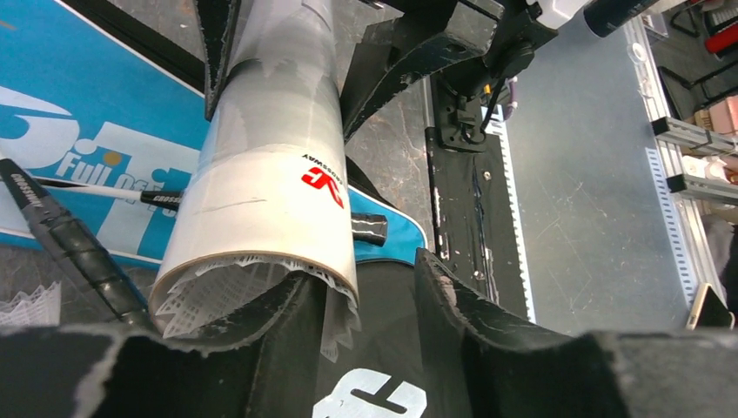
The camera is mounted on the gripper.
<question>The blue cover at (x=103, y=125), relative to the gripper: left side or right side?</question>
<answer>left</answer>
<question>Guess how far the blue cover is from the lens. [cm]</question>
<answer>29.1 centimetres</answer>
